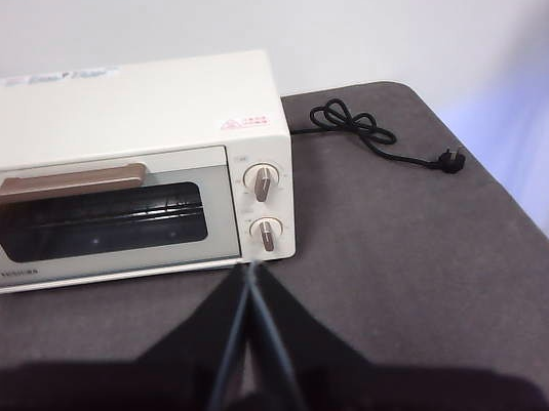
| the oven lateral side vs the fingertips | left |
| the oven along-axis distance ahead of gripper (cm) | 31 |
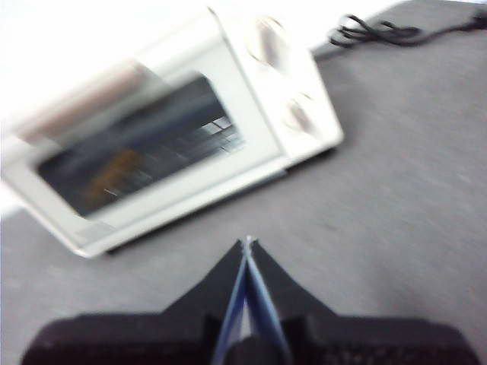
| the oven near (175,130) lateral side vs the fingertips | left |
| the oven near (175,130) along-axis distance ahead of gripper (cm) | 24 |
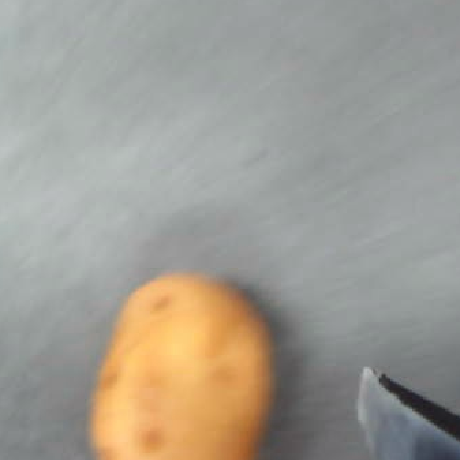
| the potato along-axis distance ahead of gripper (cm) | 6 |
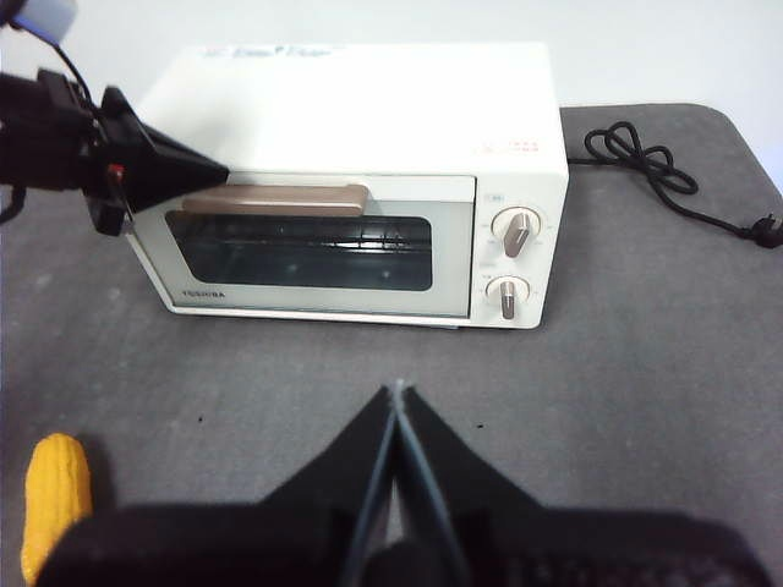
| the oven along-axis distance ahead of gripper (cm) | 35 |
